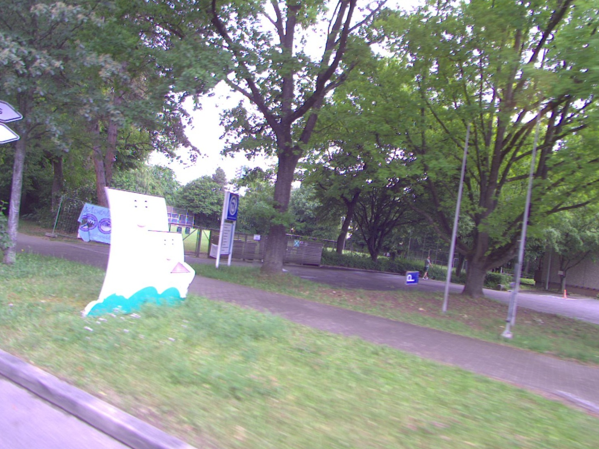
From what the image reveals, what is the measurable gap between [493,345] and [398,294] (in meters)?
6.26

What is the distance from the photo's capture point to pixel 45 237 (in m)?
20.2

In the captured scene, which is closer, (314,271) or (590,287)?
(314,271)

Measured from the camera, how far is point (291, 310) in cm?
935

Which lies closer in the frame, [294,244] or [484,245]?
[484,245]

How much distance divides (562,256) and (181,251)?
33.8m

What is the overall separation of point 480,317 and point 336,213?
68.1 ft

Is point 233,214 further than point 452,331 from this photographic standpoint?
Yes

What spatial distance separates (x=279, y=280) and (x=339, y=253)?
52.3ft

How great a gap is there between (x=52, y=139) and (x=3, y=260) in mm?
2777

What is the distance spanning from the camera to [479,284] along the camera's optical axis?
52.9ft

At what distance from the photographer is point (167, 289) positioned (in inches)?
272

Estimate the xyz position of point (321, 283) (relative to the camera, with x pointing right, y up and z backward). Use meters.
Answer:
(0.92, -2.34, -16.41)

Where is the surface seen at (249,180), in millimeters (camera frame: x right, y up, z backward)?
(-2773, 2370, -22875)

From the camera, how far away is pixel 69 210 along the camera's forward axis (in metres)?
21.1

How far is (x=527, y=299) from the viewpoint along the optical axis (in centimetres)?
2182

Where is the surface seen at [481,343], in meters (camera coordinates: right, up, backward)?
(3.99, -2.50, -8.51)

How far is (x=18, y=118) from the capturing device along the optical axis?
7943 mm

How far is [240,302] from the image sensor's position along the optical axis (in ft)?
31.4

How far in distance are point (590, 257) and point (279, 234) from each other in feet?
84.5

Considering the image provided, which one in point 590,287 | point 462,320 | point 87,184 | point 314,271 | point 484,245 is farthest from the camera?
point 590,287

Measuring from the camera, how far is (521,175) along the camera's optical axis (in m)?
22.5

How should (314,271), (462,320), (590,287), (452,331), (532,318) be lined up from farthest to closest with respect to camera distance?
(590,287), (314,271), (532,318), (462,320), (452,331)
